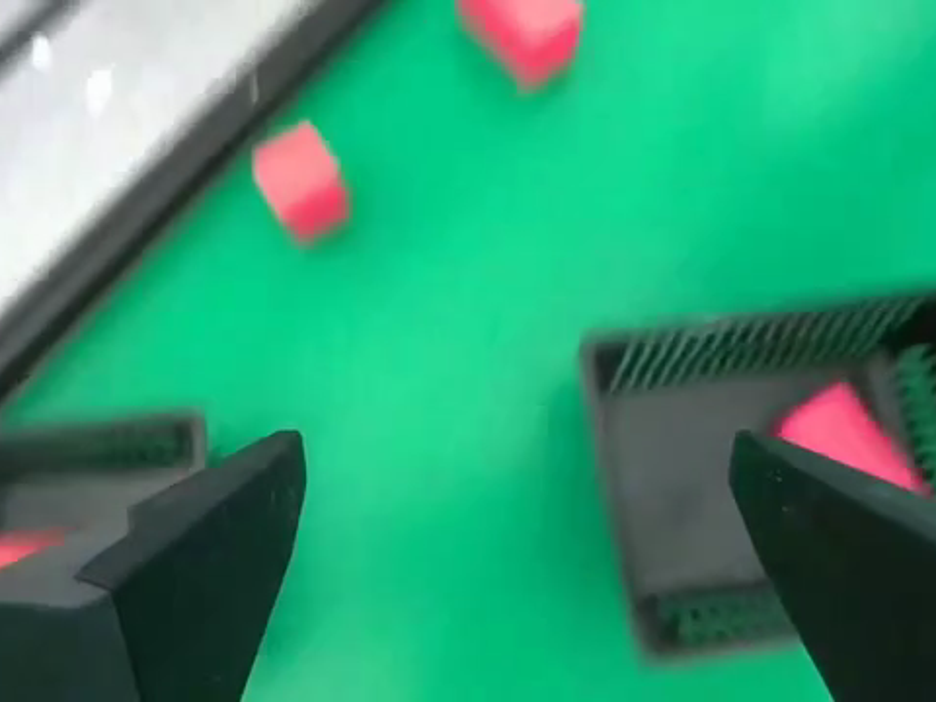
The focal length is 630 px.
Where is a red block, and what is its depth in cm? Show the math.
Position in the image: (295, 168)
Edge pixels: (277, 137), (329, 231)
Span in the image = sqrt((329 - 277)**2 + (231 - 137)**2) = 107 px
Real span ~ 4.7 cm
Distance = focal length * real span / span in the image = 630 * 4.7 / 107 = 27.7 cm
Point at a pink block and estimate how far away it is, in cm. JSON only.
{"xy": [829, 426], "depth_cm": 25.5}
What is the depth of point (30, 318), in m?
0.273
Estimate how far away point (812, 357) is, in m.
0.272
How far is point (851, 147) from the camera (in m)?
0.303
